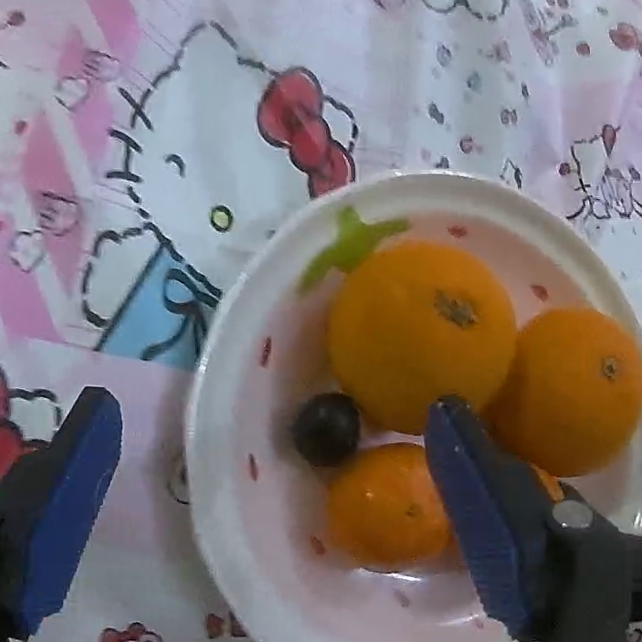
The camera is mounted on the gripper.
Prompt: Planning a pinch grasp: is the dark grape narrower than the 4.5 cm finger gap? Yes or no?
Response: Yes.

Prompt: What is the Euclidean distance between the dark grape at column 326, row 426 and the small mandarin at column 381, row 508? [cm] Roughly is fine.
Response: Approximately 3 cm.

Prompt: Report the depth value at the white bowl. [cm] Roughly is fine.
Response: The white bowl sits about 16 cm away.

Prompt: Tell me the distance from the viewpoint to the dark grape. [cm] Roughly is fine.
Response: Looks like 17 cm.

